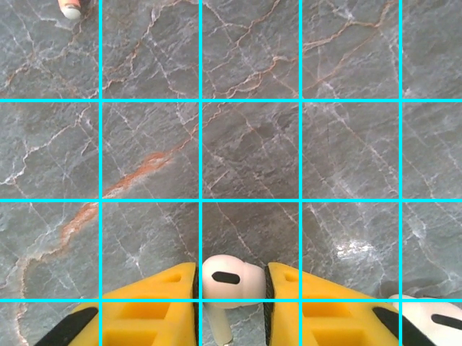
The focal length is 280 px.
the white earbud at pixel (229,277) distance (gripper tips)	0.8 cm
